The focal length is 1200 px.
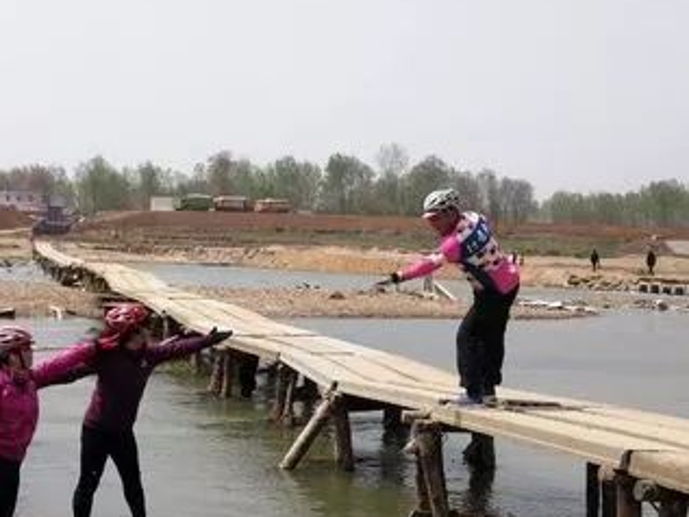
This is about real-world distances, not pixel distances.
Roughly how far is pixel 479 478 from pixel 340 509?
2.75 meters

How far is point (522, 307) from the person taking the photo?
45.3m

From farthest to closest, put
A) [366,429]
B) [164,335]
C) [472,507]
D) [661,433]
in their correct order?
[164,335]
[366,429]
[472,507]
[661,433]

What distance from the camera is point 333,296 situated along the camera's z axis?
44253 mm

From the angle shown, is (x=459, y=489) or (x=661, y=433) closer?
(x=661, y=433)

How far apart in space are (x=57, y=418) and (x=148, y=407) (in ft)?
7.05

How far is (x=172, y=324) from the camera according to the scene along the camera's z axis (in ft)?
85.0

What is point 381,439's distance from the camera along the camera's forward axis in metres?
17.0

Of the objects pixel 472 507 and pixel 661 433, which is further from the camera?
pixel 472 507

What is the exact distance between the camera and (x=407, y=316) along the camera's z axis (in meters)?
40.7

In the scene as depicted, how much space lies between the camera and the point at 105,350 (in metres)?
8.69

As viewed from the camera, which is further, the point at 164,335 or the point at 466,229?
the point at 164,335

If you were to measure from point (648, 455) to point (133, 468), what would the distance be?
149 inches

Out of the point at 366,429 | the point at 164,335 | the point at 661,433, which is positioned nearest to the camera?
the point at 661,433

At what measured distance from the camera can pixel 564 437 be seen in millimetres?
8945

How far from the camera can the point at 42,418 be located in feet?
56.8

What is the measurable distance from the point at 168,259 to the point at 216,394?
56.0 meters

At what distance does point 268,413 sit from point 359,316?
20.9 meters

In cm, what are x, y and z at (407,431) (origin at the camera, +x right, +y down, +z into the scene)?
(88, 244, 1699)

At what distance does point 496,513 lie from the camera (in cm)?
1262

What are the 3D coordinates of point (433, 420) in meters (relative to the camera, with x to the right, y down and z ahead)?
(0.79, 1.45, 10.81)

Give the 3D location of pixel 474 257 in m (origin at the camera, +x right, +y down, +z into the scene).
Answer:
(1.00, 0.00, 9.54)

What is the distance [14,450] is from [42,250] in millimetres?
55002
